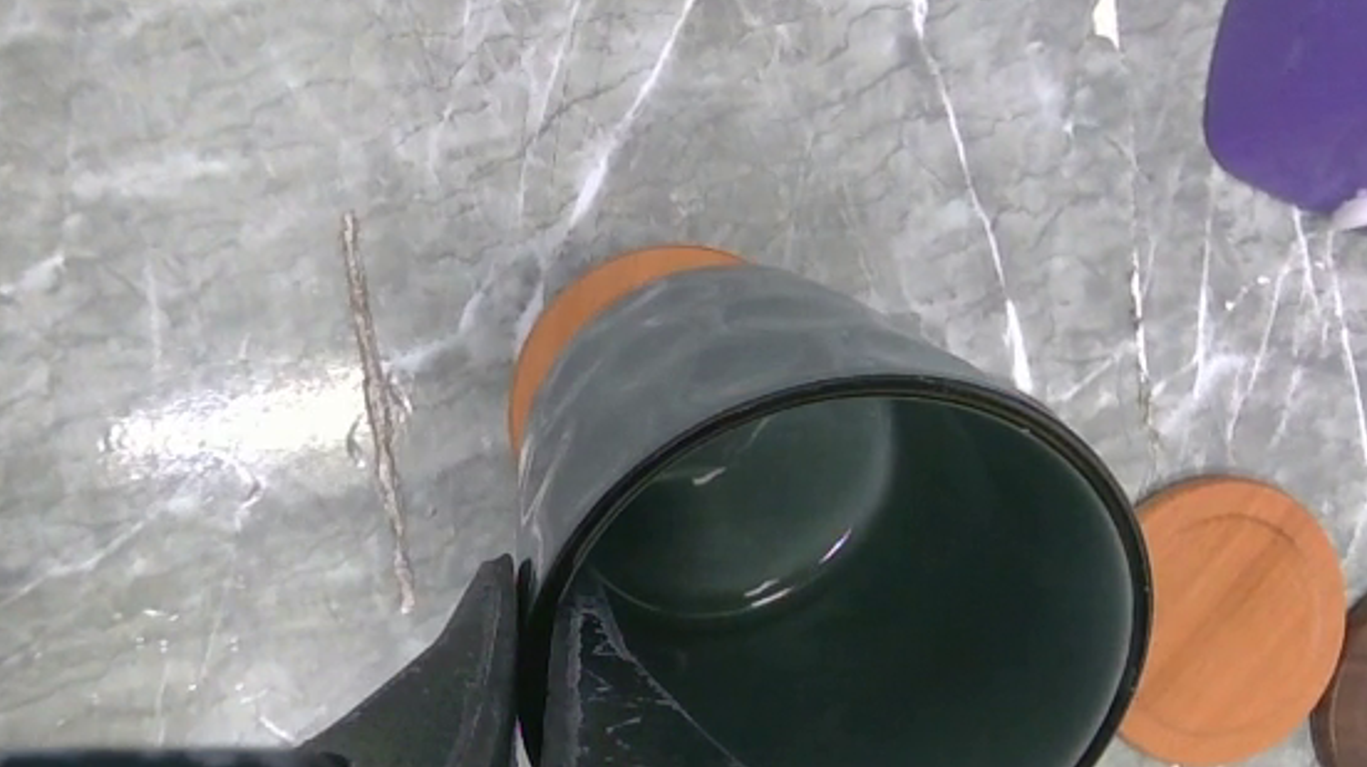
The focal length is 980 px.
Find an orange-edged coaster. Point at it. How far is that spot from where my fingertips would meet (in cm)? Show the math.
Where the fingertips would meet: at (550, 591), depth ≈ 14.9 cm
Orange-edged coaster: at (1251, 594), depth ≈ 29.6 cm
Forward = object depth - fingertip depth = 29.6 - 14.9 = 14.7 cm
Right of the fingertips ≈ 20.9 cm
Down from the fingertips ≈ 1.9 cm
Distance = √(forward² + right² + down²) = √(14.7² + 20.9² + 1.9²) = 25.6 cm
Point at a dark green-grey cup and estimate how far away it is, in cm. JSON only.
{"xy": [859, 562], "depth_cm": 19.4}
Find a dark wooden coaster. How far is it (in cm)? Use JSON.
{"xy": [1350, 716], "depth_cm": 30.5}
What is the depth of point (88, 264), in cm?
24.3
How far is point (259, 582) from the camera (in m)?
0.257
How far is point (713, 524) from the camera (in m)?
0.199
